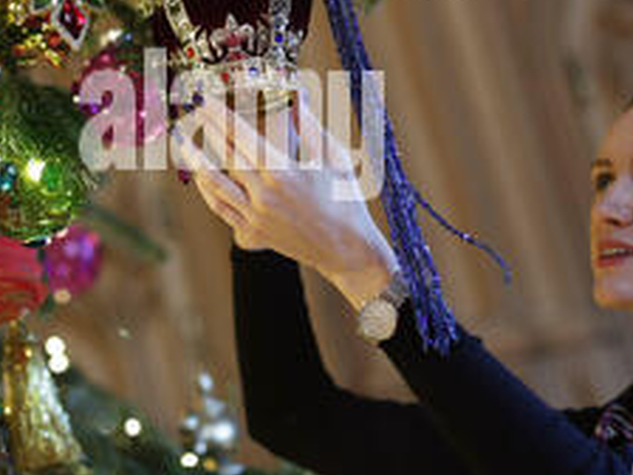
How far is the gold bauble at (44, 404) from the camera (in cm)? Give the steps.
Edge pixels: (10, 323), (64, 465)
True size ≈ 13.6 cm
Size in pixels = √((64 - 10)² + (465 - 323)²) = 152 px
Focal length ≈ 1340 px
Depth = focal length · true size / size in pixels = 1340 · 13.6 / 152 = 119.9 cm
